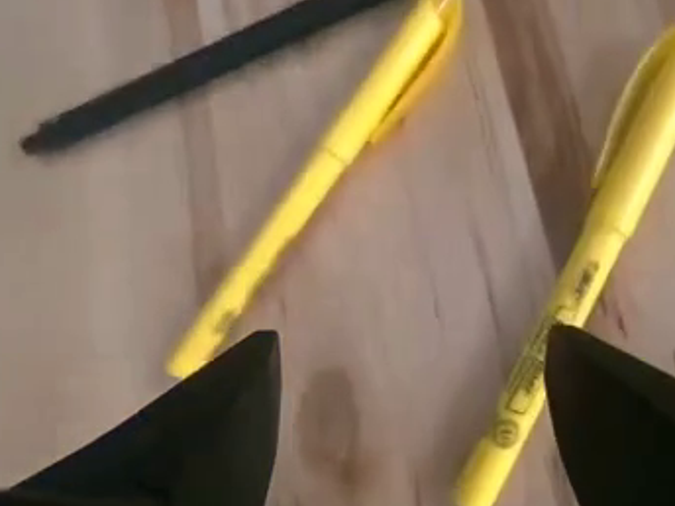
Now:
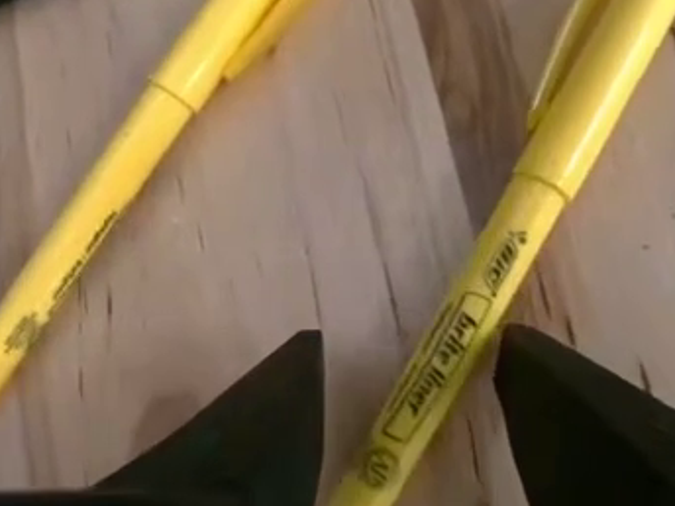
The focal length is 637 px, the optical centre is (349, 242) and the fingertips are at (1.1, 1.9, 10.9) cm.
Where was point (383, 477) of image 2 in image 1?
[509, 440]
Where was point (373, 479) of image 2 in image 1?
[501, 442]
